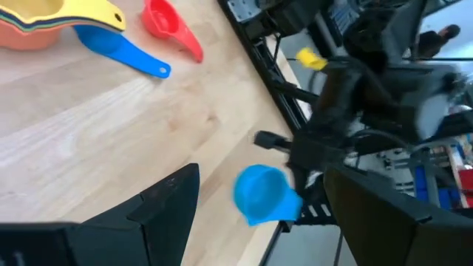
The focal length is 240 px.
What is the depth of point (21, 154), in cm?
23.3
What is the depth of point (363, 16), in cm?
29.4
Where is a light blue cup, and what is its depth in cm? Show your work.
Pixel: (268, 202)
Edge pixels: (263, 164), (270, 220)
Apparent size = √((270 − 263)² + (220 − 164)²) = 56 px
Real size ≈ 6.6 cm
Depth = focal length × real size ÷ apparent size = 240 × 6.6 ÷ 56 = 28.3 cm
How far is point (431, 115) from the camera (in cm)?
23.7
